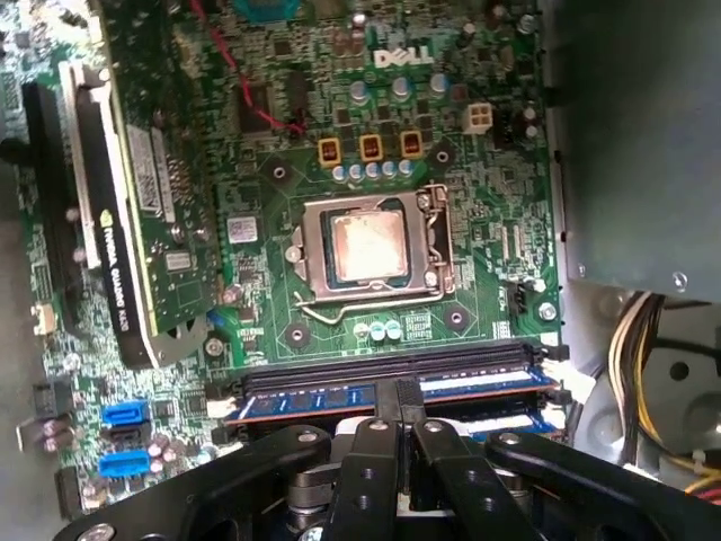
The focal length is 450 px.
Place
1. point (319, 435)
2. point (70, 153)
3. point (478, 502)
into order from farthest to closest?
point (70, 153) > point (319, 435) > point (478, 502)

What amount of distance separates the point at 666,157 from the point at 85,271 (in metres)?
0.23

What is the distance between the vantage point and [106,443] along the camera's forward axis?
0.687 ft

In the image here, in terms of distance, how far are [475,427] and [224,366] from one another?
0.381ft

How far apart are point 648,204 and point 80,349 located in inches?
9.66

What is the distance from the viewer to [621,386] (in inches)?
8.59

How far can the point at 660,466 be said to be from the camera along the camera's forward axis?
0.22 metres

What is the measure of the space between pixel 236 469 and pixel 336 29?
0.18m

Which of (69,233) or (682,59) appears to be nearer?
(682,59)

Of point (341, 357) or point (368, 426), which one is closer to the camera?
point (368, 426)

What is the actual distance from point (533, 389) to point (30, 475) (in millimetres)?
219

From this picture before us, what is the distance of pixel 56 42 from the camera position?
0.20 metres

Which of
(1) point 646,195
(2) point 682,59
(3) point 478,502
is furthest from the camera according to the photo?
(1) point 646,195

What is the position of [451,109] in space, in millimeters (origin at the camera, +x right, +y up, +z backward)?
(41, 75, -202)

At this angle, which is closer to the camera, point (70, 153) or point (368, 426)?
point (368, 426)

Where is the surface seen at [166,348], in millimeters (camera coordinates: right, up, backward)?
(-65, -25, -148)

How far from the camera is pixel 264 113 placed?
19.9 centimetres

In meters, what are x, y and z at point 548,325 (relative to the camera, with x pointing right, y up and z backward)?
(0.089, -0.024, -0.211)

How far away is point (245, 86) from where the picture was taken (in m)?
0.20

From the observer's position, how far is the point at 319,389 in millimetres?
201

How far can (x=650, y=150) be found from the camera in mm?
151

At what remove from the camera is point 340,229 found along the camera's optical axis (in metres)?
0.20

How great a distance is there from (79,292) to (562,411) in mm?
224
